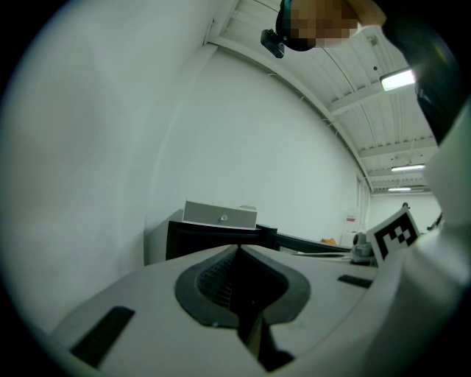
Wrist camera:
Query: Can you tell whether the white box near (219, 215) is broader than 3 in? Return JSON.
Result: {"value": false}
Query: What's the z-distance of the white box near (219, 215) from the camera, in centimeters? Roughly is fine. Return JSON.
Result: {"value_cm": 34}
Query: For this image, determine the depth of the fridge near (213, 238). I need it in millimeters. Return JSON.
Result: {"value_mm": 340}
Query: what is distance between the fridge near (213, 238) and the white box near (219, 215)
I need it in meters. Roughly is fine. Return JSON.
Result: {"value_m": 0.08}
